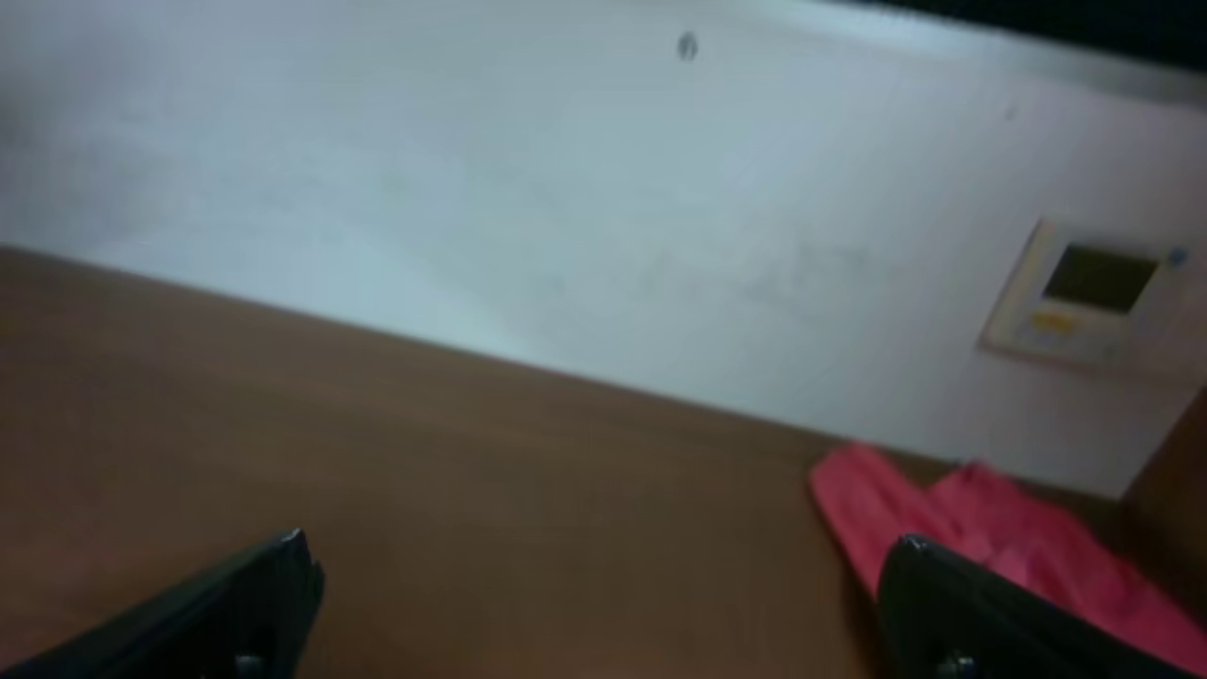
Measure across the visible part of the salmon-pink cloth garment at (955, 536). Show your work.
True span ≈ 26.3 cm
Edges: (816, 502), (1153, 585)
Span in the image = √((1153 - 816)² + (585 - 502)²) = 347 px
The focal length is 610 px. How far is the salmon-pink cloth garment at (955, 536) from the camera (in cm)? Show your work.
Distance = focal length · true span / span in the image = 610 · 26.3 / 347 = 46.2 cm
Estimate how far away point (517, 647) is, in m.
0.341
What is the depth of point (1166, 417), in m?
0.603
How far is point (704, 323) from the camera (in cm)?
61.8
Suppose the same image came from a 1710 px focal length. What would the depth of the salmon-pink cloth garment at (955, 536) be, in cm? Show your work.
Distance = focal length · true span / span in the image = 1710 · 26.3 / 347 = 129.6 cm
